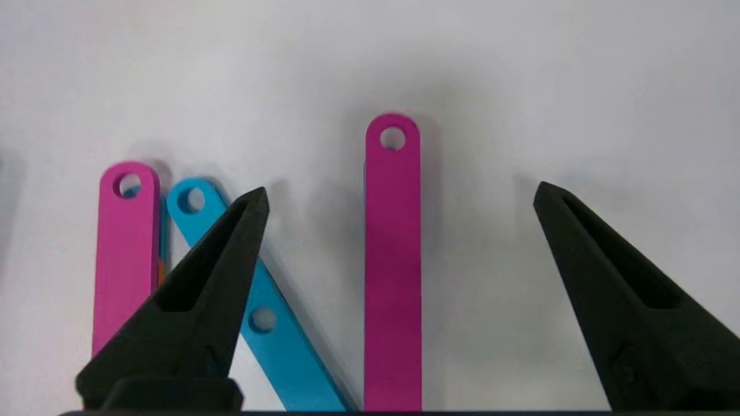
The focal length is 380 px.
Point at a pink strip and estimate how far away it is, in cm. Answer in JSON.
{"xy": [391, 166], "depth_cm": 13.7}
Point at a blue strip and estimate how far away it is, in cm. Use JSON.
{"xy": [293, 368], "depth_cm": 13.3}
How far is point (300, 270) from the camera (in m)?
0.144
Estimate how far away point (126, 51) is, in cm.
15.0
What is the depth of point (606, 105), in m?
0.155
